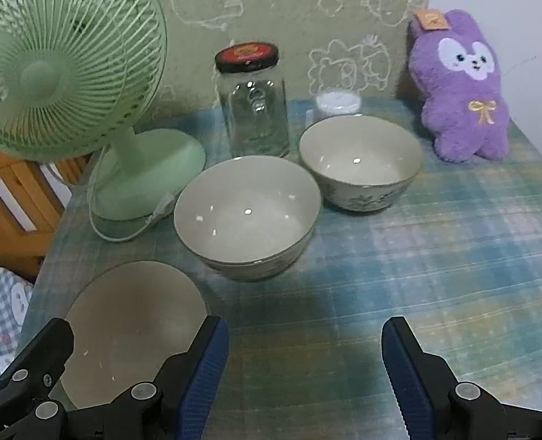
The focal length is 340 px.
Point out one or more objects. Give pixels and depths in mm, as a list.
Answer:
- desk (474, 246): 311 mm

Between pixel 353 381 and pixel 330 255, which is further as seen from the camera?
pixel 330 255

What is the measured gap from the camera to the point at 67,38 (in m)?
0.200

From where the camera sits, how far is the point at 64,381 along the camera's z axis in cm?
19.0

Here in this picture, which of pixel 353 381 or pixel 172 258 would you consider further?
pixel 172 258

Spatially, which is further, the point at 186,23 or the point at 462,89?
the point at 186,23

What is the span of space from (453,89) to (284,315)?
1.117ft

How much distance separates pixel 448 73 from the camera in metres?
0.366

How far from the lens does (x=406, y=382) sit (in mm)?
83

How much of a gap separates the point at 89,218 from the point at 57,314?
13.9 cm

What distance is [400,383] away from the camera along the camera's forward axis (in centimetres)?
8.9

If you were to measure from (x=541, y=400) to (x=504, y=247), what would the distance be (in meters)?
0.170

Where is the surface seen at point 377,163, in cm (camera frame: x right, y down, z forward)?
(11.6, -6.3, 36.1)

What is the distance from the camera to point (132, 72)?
25.4 centimetres

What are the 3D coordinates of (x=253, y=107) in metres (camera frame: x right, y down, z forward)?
(-0.021, -0.121, 0.357)

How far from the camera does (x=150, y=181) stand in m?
0.406

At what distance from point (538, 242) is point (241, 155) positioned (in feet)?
1.231

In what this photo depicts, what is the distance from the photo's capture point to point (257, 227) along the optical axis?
330 millimetres
